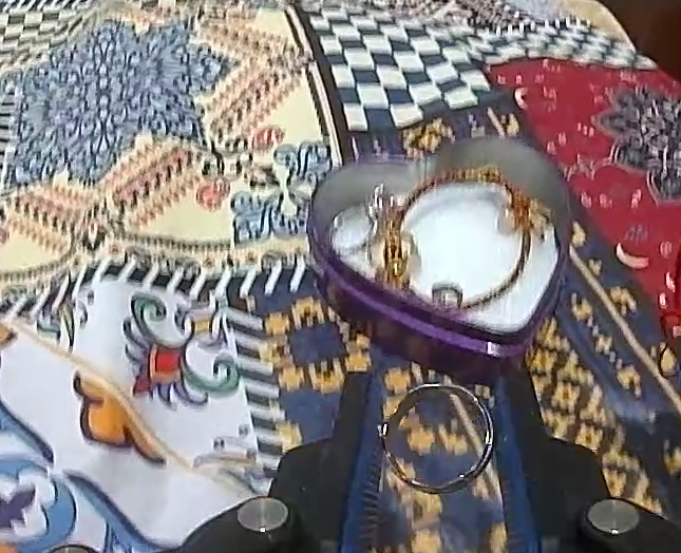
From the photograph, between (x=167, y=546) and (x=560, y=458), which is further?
(x=167, y=546)

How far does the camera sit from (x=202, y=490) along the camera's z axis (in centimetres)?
19.6

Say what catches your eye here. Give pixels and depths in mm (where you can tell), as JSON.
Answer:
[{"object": "thin silver hoop", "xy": [438, 433]}, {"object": "purple heart-shaped tin", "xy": [441, 327], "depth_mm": 214}]

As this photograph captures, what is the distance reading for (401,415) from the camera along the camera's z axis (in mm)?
220

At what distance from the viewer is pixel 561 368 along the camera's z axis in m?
0.226

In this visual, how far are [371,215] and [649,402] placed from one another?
125 millimetres

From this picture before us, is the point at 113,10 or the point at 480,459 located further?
the point at 113,10

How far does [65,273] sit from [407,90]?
20.0cm

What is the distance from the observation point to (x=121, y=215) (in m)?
0.257

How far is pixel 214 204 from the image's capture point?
11.03 inches

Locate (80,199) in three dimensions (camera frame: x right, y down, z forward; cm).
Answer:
(-11.6, -3.2, 27.0)

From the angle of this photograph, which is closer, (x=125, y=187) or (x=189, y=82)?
(x=125, y=187)

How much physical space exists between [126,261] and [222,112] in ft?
0.346

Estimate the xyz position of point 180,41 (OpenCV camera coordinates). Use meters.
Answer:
(-0.091, -0.126, 0.332)

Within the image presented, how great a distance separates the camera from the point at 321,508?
8.7 cm

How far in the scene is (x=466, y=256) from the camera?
241mm

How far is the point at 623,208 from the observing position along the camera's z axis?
27.5cm

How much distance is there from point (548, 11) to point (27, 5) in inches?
17.21
